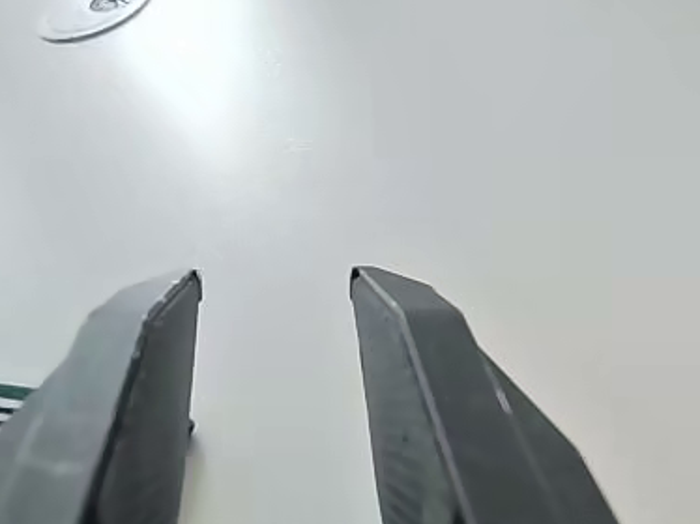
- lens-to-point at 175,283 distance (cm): 8.4
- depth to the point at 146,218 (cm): 18.7
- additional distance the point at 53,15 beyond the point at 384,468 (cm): 22.4
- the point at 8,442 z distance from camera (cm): 5.5
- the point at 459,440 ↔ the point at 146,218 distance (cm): 15.2
